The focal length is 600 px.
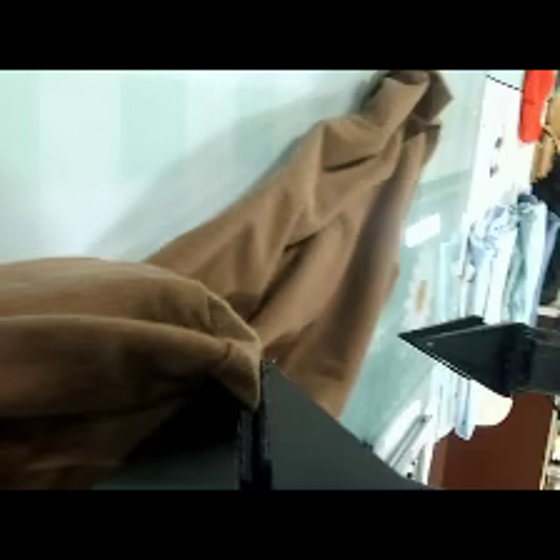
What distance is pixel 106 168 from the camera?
0.741 feet

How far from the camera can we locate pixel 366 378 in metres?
0.534

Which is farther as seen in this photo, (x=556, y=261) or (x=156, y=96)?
(x=556, y=261)

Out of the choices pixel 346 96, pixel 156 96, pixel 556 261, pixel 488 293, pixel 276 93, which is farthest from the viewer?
pixel 556 261

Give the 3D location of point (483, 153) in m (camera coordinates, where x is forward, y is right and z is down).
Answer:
(0.804, 0.298, -0.182)

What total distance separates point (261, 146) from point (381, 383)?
0.326 m

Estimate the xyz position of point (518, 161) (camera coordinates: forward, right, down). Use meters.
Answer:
(1.061, 0.455, -0.228)

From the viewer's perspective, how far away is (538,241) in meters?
1.129

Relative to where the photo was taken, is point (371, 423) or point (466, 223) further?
point (466, 223)

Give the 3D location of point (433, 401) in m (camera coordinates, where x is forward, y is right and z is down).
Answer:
(0.779, 0.224, 0.145)

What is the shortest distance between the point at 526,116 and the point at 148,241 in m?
0.969

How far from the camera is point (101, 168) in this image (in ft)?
0.734

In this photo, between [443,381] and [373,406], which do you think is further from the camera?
[443,381]

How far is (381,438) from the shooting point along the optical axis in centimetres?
60.4

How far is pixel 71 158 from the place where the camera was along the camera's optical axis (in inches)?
8.28

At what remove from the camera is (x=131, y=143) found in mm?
235

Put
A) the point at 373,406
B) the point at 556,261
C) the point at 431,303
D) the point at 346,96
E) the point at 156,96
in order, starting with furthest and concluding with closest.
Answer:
the point at 556,261, the point at 431,303, the point at 373,406, the point at 346,96, the point at 156,96

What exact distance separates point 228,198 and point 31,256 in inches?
4.78

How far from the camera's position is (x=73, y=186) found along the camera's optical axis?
0.214 m

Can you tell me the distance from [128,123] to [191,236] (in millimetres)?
65

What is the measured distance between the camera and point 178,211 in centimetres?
26.9

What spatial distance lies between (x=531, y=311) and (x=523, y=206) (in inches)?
8.78

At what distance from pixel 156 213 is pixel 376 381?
363mm
